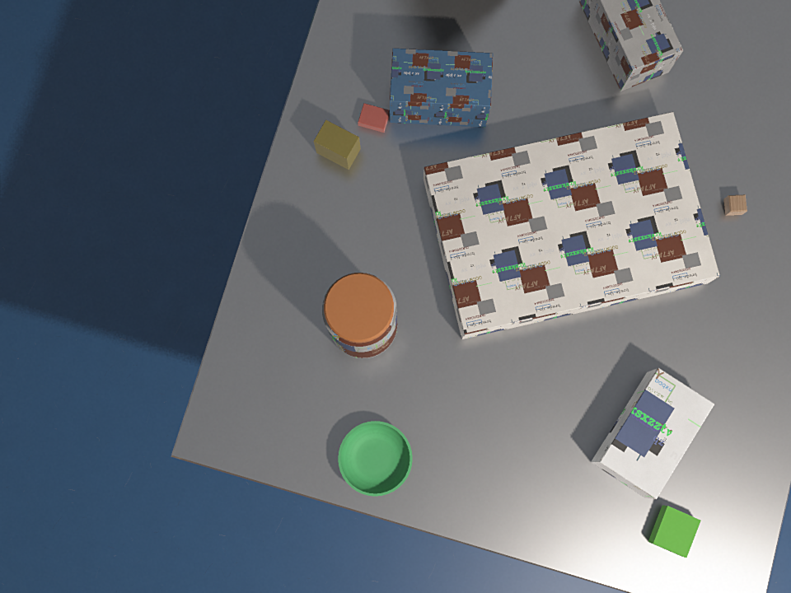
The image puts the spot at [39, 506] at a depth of 1.87 m.
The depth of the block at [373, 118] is 1.32 m.
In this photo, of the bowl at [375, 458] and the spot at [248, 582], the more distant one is the spot at [248, 582].
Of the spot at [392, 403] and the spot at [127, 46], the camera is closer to the spot at [392, 403].
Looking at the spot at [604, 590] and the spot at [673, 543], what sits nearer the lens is the spot at [673, 543].
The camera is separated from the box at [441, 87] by 1.25 m.
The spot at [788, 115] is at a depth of 1.33 m.
